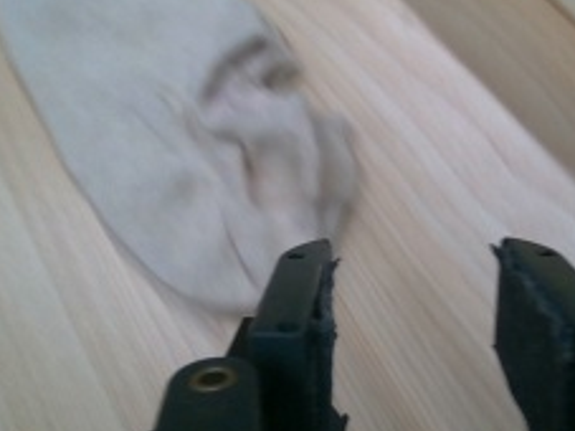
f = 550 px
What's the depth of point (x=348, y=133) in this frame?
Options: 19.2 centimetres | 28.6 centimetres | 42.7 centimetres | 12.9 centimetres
19.2 centimetres
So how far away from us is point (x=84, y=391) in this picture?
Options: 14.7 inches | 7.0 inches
7.0 inches
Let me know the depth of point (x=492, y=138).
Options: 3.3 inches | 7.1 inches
7.1 inches
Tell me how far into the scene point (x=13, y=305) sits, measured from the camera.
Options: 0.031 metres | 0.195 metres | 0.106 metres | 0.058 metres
0.195 metres
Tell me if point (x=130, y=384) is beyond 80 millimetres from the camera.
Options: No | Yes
Yes
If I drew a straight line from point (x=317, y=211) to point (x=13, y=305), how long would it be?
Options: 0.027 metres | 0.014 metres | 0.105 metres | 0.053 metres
0.105 metres
